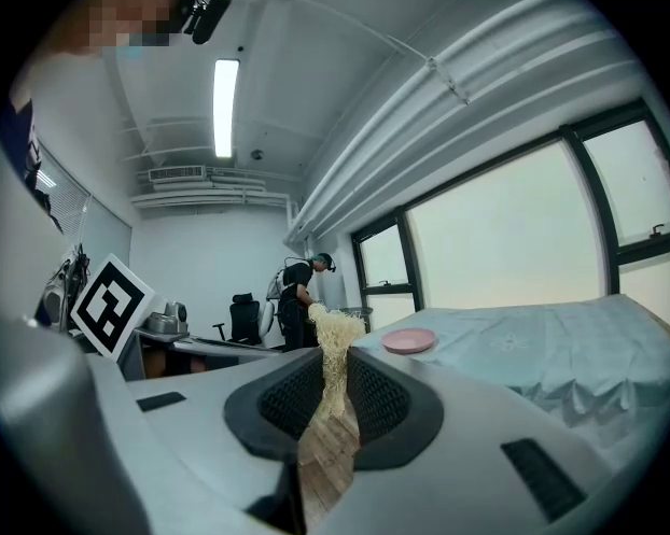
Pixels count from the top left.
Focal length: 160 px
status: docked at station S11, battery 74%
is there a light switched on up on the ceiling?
yes, a long rectangular ceiling light is on.
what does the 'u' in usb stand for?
universal
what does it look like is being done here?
a gripper seems to be handling a bundle of pale, stringy, noodle-like strands near a covered table.
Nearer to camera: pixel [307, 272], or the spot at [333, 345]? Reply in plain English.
The spot at [333, 345] is closest.
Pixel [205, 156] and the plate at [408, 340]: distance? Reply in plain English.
roughly 3.38 m
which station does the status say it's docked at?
station S11
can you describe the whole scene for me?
it's a wide fisheye view of a white room with pipes along the ceiling and big dark-framed windows on the right. a table with a light blue cover sits below the windows, and someone in dark clothes is standing further back near an office chair. a pale stringy bundle is in front of the camera by the gripper.
